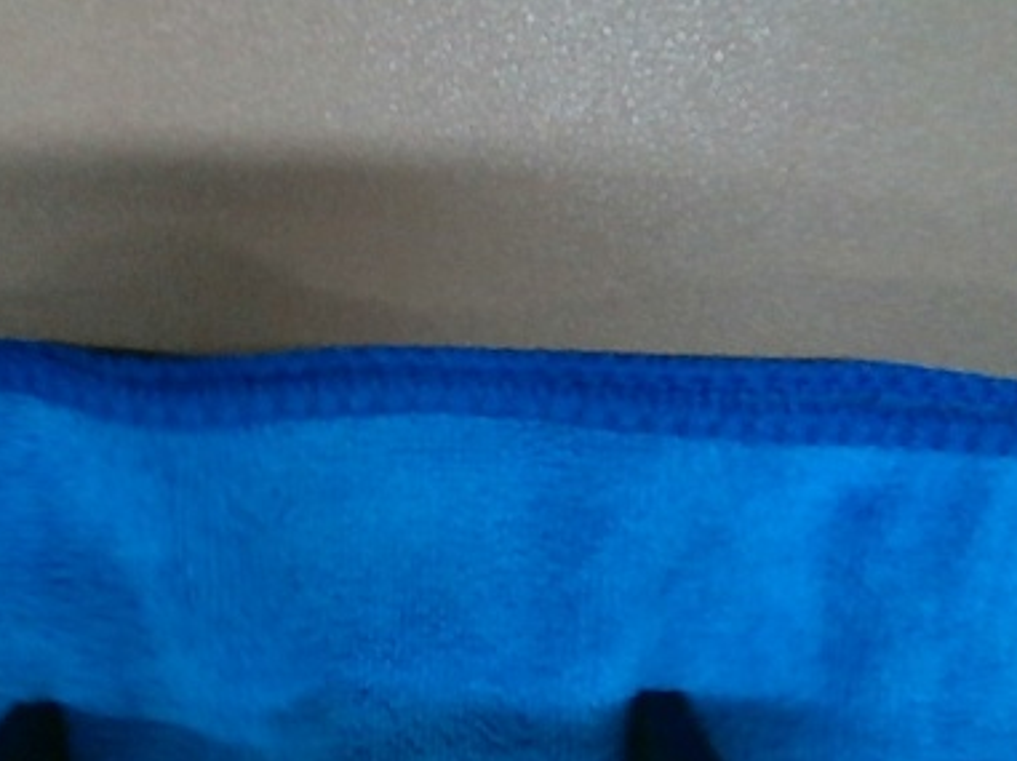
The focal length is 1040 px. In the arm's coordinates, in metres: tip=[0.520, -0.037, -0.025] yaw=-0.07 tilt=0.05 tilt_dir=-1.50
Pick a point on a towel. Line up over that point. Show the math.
Towel: pixel (348, 604)
Where the gripper would land: (349, 719)
Offset right in the image ≈ 0.002 m
Offset up in the image ≈ 0.029 m
Image right, in the arm's axes = (cos(yaw), sin(yaw)) = (cos(-0.07), sin(-0.07)) = (0.998, -0.070)
Image up, in the arm's axes = (-sin(yaw), cos(yaw)) = (0.070, 0.998)
Move = offset right × image right + offset up × image up = 0.002 × (0.998, -0.070) + 0.029 × (0.070, 0.998) = (0.004, 0.029) m
Goal = tip + move = (0.520, -0.037) + (0.004, 0.029) = (0.524, -0.008) m
Length of the move = √(0.004² + 0.029²) = 0.029 m
Already lined up (within 0.02 m)? 0.029 ≥ 0.02, so no
